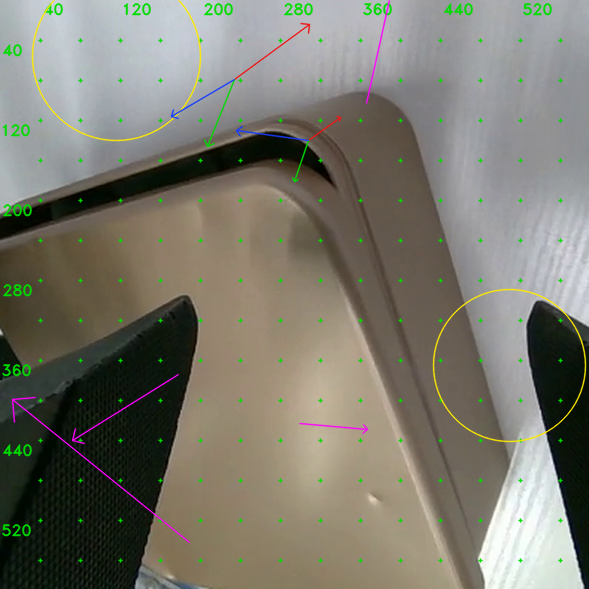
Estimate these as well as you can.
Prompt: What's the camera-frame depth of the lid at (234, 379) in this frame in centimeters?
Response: 20.1 centimetres

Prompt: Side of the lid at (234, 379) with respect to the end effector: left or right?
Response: left

